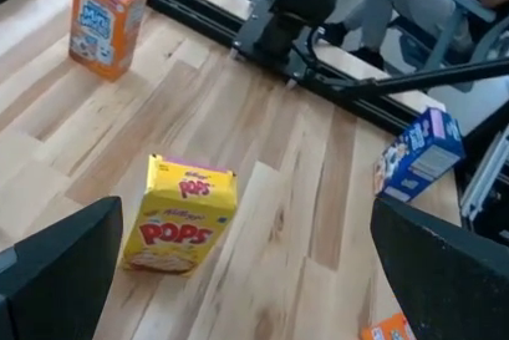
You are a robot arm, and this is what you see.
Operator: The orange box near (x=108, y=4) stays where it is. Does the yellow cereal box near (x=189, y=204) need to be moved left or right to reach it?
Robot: left
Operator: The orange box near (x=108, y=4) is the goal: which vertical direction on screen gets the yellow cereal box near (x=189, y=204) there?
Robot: up
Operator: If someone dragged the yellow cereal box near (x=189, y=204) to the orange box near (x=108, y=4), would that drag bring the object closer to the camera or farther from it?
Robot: farther
